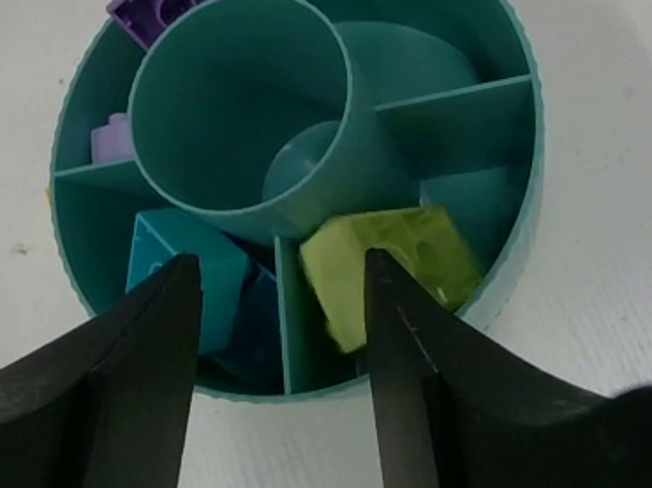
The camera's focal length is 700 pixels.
Input: If this photo were flipped top-to-bottom, on which side of centre would the turquoise brick near x=168, y=235 be: right or left?
Output: left
Input: A puck slides from the turquoise brick near x=168, y=235 horizontally toward the right border of the image. Will it go over the image's central vertical line?
Output: yes
